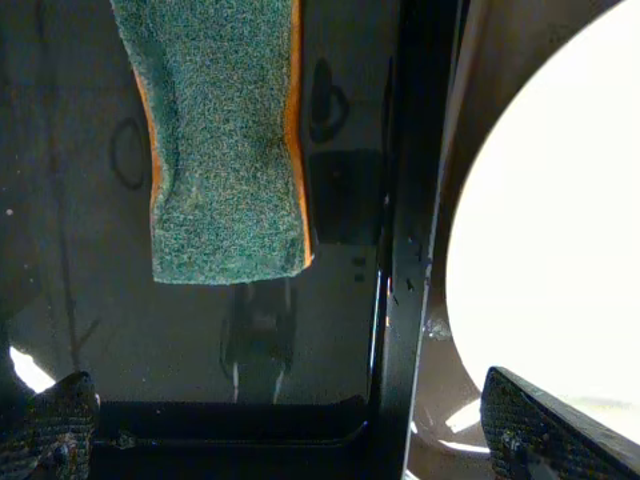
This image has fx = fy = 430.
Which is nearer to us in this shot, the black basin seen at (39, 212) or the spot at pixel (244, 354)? The black basin seen at (39, 212)
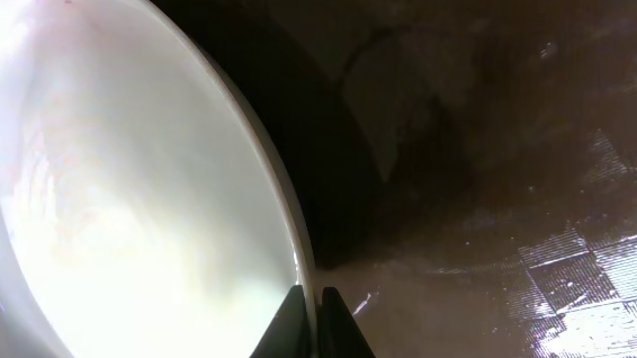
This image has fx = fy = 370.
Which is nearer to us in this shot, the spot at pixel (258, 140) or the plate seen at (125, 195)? The spot at pixel (258, 140)
